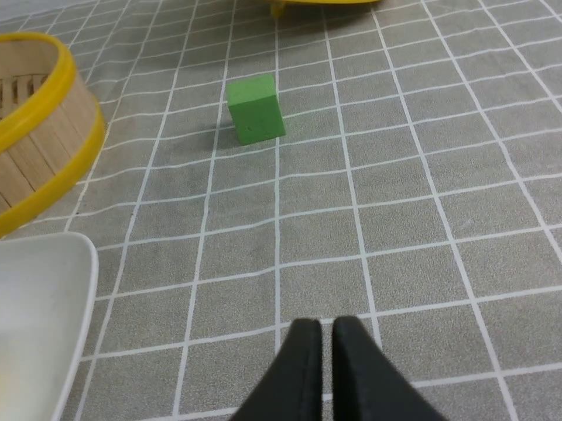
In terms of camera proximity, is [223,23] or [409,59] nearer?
[409,59]

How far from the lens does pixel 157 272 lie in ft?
1.049

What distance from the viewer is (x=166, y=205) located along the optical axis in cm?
36.7

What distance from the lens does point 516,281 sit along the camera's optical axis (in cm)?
26.0

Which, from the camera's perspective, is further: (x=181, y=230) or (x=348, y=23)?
(x=348, y=23)

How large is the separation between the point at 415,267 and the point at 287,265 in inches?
2.79

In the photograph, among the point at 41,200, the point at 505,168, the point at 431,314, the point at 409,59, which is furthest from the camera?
the point at 409,59

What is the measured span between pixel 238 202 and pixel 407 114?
143 mm

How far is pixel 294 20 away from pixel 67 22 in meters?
0.324

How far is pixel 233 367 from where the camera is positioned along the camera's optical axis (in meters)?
0.258

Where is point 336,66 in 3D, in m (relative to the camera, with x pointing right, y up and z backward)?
(0.049, 0.126, -0.466)

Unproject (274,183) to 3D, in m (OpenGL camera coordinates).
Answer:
(-0.004, 0.018, -0.360)

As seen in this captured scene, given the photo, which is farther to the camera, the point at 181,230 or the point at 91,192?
the point at 91,192

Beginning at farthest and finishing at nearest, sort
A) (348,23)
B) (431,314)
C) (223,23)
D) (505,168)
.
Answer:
(223,23) > (348,23) > (505,168) > (431,314)

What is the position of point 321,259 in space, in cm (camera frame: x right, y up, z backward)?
(2.3, -2.8, -29.8)

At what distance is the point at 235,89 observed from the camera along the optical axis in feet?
1.307

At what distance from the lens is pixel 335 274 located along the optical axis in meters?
0.288

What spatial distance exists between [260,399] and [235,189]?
0.944ft

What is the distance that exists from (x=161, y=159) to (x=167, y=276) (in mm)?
127

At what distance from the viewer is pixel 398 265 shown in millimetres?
283

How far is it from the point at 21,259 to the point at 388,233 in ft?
0.722

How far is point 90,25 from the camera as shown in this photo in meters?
0.677

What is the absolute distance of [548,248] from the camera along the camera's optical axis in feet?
0.888
